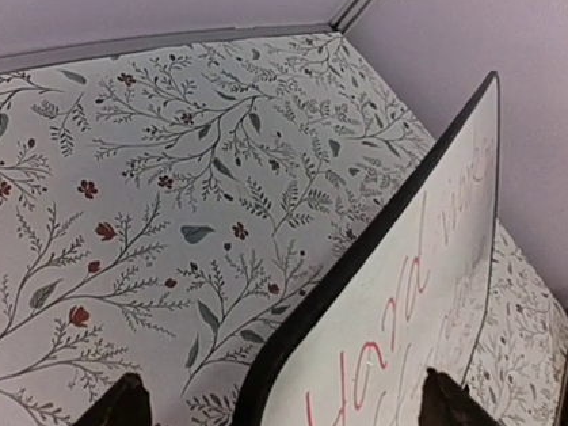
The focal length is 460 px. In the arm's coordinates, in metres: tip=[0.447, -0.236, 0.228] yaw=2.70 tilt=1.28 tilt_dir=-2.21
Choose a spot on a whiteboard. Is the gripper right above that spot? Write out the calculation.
Whiteboard: at (328, 406)
Where the gripper would land: (263, 404)
Error right in the image ≈ 0.036 m
Error up in the image ≈ 0.008 m
Image right, in the arm's axes = (cos(yaw), sin(yaw)) = (cos(2.70), sin(2.70)) = (-0.904, 0.427)
Image up, in the arm's axes = (-sin(yaw), cos(yaw)) = (-0.427, -0.904)
Move = error right * image right + error up * image up = 0.036 * (-0.904, 0.427) + 0.008 * (-0.427, -0.904) = (-0.036, 0.008) m
Target = tip + move = (0.447, -0.236) + (-0.036, 0.008) = (0.411, -0.228) m
Length of the move = sqrt((-0.036)^2 + 0.008^2) = 0.037 m
Lined up (within 0.02 m)? 0.037 >= 0.02, so no
